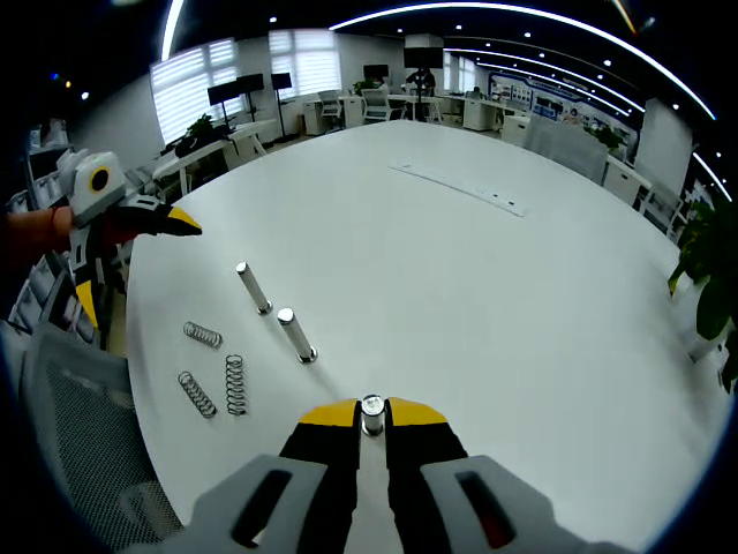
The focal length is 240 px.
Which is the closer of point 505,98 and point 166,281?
point 166,281

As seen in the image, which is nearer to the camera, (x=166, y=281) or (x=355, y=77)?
(x=166, y=281)

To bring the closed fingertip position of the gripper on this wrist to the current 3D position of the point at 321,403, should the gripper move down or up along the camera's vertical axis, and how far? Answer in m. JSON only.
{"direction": "down", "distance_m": 0.029}

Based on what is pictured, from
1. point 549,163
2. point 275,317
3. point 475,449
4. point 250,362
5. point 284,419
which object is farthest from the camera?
point 549,163

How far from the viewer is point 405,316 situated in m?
0.22

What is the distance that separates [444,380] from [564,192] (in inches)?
22.96

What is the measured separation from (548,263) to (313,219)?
0.34m

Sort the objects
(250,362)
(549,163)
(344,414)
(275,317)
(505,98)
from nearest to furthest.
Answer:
(344,414)
(250,362)
(275,317)
(549,163)
(505,98)

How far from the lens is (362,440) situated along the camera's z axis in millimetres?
149

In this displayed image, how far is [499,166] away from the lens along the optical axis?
51.1cm

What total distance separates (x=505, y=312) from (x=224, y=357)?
0.28 meters

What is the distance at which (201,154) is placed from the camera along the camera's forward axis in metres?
1.38

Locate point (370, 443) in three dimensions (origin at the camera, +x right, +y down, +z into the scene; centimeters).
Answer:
(-0.2, 11.2, 14.7)

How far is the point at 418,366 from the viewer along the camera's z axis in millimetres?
188

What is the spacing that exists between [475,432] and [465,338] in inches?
3.31

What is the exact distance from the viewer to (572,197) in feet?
1.37

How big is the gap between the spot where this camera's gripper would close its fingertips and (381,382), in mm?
57

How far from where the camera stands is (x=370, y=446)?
0.15m

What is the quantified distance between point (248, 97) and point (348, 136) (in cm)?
418.9

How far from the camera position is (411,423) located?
0.08m

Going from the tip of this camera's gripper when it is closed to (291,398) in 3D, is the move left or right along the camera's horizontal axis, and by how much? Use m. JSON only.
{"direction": "left", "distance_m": 0.070}

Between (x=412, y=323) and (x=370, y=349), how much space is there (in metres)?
0.04

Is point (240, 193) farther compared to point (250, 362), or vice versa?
point (240, 193)

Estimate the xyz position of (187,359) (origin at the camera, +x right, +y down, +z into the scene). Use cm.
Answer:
(-19.6, 7.8, 19.2)

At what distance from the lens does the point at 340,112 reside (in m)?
3.33

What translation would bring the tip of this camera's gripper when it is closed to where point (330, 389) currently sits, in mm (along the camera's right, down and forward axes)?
(-38, 20, 52)

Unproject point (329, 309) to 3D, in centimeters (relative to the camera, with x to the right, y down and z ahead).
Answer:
(-4.3, 2.3, 23.2)
